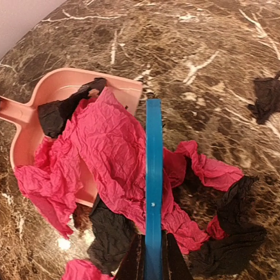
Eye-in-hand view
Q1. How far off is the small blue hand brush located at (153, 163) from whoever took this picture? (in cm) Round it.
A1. The small blue hand brush located at (153, 163) appears at a camera distance of 9 cm.

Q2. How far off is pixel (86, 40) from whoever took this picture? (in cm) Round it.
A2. Pixel (86, 40) appears at a camera distance of 31 cm.

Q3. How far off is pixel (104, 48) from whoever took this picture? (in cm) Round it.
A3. Pixel (104, 48) appears at a camera distance of 29 cm.

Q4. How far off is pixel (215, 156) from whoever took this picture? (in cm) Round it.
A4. Pixel (215, 156) appears at a camera distance of 18 cm.

